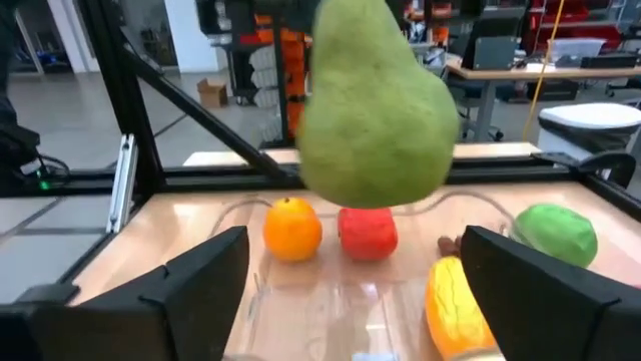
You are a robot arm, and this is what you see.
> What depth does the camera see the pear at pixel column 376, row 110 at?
About 11.3 cm.
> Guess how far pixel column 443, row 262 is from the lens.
About 30.6 cm.
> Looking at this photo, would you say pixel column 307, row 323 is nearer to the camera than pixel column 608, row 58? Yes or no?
Yes.
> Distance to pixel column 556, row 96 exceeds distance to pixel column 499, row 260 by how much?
About 336.0 cm.
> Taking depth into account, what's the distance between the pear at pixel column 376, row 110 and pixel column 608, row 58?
About 244.3 cm.
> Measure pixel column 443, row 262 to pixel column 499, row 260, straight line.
About 23.8 cm.
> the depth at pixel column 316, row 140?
About 12.1 cm.
